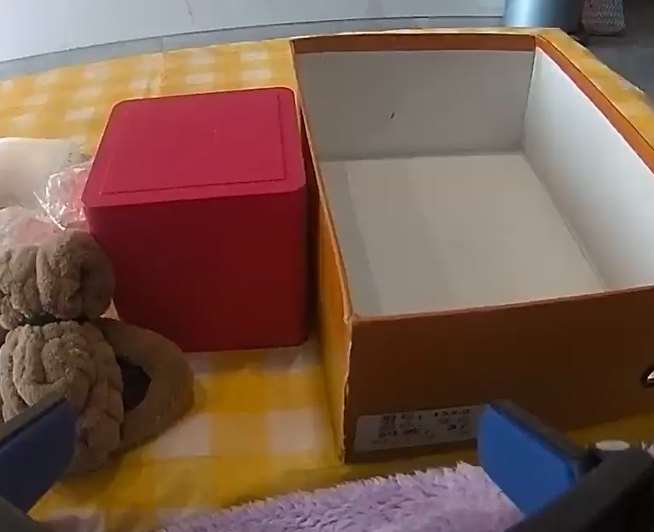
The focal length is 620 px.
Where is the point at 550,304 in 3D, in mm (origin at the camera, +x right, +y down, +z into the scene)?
(94, 16, 253)

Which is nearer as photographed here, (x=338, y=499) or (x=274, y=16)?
(x=338, y=499)

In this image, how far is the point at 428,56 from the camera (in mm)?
474

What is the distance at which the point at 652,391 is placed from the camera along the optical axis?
319mm

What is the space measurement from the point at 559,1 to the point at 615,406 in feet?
5.51

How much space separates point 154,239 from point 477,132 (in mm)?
322

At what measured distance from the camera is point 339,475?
1.037ft

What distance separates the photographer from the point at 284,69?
66.3cm

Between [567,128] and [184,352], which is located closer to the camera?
[184,352]

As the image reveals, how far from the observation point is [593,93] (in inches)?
16.21

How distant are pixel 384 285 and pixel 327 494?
18.2cm

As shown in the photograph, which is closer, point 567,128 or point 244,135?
point 244,135

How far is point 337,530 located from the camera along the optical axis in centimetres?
25.0

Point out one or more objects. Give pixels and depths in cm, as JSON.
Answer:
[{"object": "purple fluffy cloth", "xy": [332, 520], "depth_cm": 25.6}, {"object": "closed red box", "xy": [206, 220], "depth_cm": 31.2}, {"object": "open orange cardboard box", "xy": [540, 353], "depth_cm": 27.4}, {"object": "brown knotted plush toy", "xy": [64, 336], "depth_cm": 29.8}]

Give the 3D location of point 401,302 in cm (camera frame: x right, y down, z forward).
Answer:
(4.9, 2.4, 41.0)

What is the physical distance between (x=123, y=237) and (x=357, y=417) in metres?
0.15

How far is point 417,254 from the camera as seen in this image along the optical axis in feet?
1.46

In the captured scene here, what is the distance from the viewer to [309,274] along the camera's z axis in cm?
36.9
